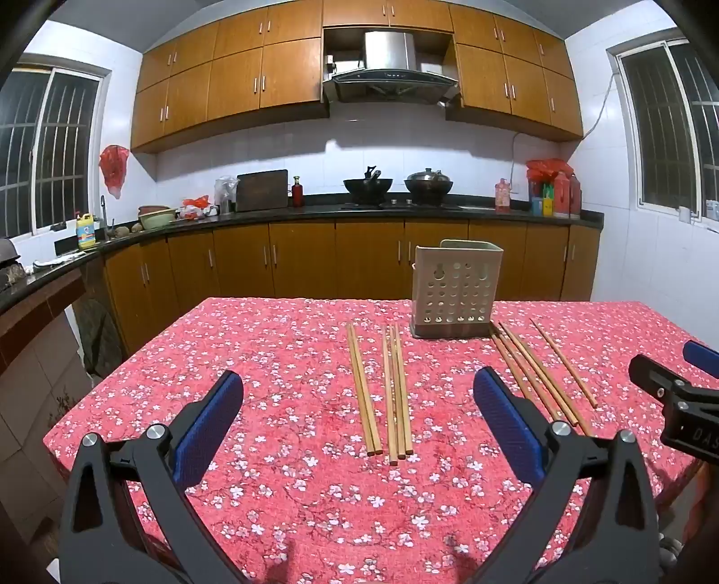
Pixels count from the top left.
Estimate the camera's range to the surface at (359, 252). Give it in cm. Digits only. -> 152.1
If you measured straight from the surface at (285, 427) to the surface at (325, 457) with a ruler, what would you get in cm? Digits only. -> 5.5
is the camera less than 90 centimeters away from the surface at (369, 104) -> no
